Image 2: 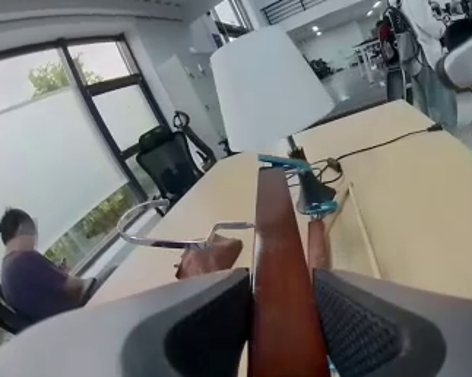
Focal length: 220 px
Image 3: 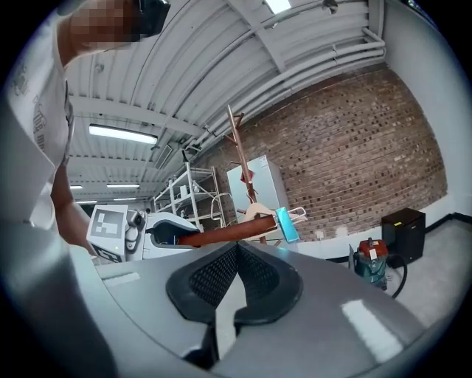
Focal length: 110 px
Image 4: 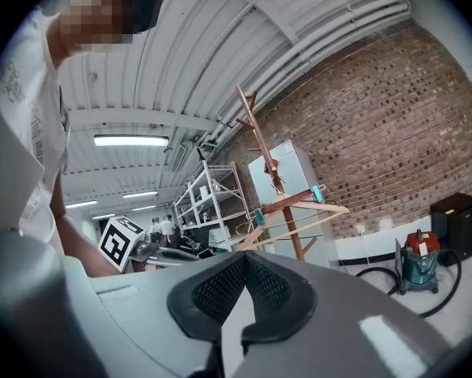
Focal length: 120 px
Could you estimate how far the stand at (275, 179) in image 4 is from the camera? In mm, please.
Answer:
460 millimeters
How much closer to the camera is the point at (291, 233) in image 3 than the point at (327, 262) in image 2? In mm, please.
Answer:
160 millimeters
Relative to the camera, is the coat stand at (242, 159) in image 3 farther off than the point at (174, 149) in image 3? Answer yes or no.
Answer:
no
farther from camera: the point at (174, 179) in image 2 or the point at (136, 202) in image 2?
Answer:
the point at (136, 202) in image 2
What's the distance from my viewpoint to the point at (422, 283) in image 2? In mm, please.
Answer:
205 millimeters
